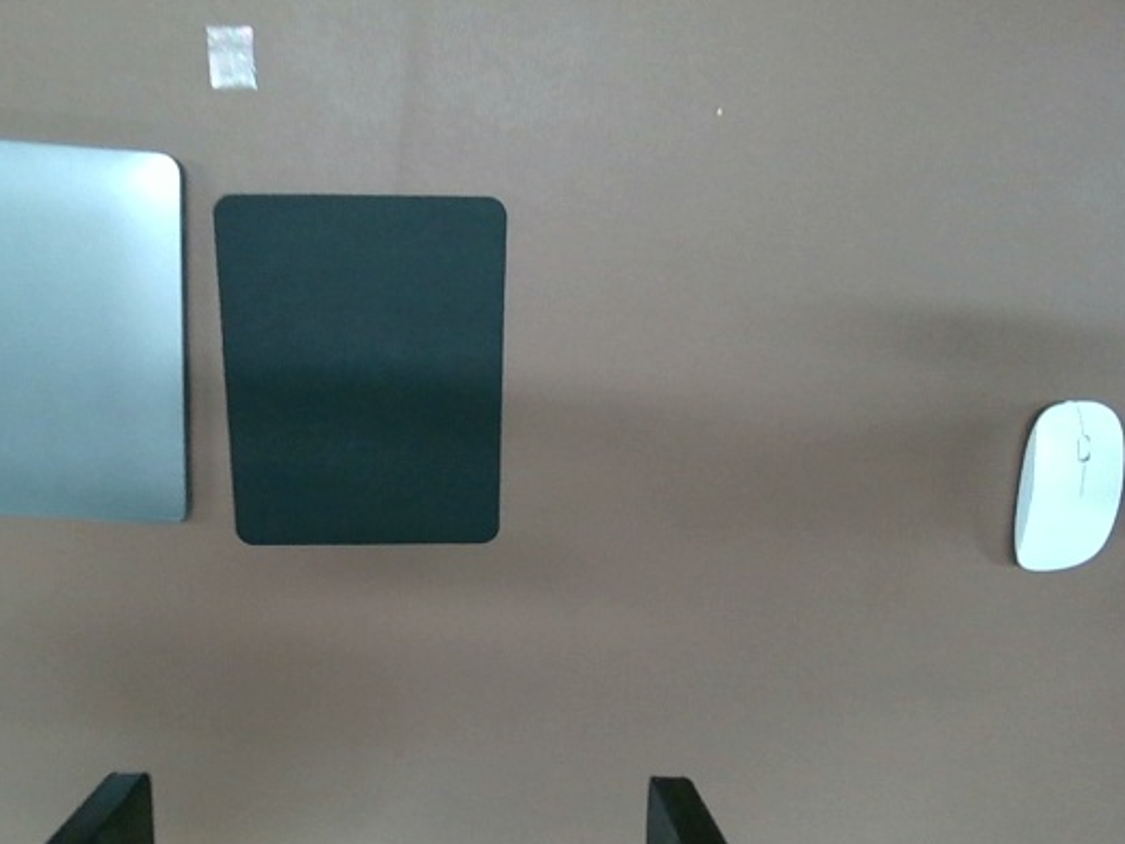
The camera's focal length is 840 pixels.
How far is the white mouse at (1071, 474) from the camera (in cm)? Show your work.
True size ~ 10.8 cm
Edges: (1060, 567), (1081, 402)
Size in the image = sqrt((1081 - 1060)**2 + (567 - 402)**2) = 166 px
Distance = focal length * true size / size in the image = 840 * 10.8 / 166 = 54.7 cm
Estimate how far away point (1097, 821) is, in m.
0.617
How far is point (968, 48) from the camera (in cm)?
45.7
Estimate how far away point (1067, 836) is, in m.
0.619
